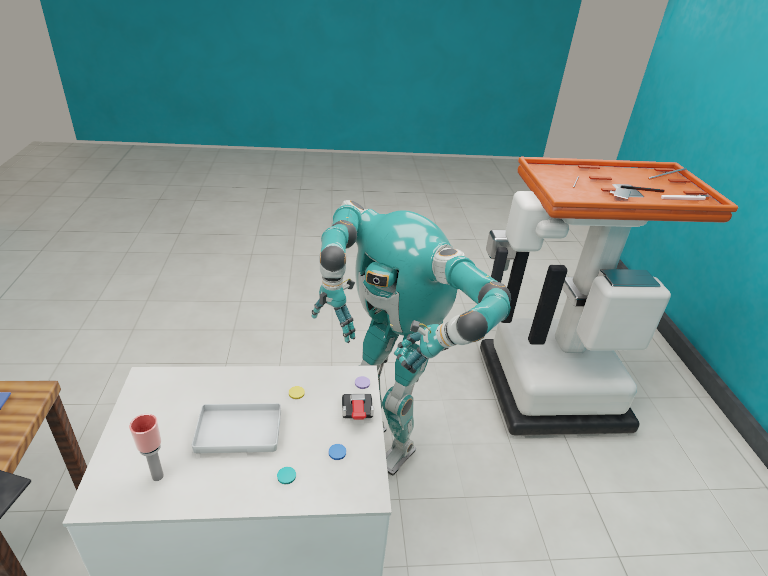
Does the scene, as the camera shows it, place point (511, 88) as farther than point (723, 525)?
Yes

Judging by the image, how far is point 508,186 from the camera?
5.432 m

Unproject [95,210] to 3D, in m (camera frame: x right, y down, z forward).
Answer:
(-2.392, -0.643, 4.415)

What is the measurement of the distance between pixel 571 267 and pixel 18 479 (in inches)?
147.06

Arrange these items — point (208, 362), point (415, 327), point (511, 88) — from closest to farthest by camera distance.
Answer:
point (415, 327)
point (208, 362)
point (511, 88)

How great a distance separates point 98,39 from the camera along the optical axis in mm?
5137

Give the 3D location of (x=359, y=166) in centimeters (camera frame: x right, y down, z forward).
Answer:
(-25.8, -127.8, 559.9)

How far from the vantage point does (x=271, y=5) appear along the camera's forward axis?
5.092 m

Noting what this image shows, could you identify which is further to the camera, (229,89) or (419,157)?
(419,157)

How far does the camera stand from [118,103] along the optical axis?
548.5 cm

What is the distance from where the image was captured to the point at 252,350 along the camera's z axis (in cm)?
313.9

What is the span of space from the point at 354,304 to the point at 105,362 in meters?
1.519

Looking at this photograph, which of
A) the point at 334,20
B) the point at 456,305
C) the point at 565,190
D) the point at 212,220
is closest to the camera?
the point at 565,190

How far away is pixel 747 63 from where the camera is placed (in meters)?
2.886

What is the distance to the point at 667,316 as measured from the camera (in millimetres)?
3528

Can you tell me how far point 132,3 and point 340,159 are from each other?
2400mm

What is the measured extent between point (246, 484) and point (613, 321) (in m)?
1.821

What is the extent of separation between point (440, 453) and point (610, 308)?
1.059m

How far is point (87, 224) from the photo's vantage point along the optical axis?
4.217 m

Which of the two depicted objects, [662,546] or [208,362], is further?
[208,362]

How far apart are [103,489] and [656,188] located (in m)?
2.378

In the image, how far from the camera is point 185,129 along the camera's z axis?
568.9cm

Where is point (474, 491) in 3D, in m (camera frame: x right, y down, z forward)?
(0.417, 0.938, 2.454)
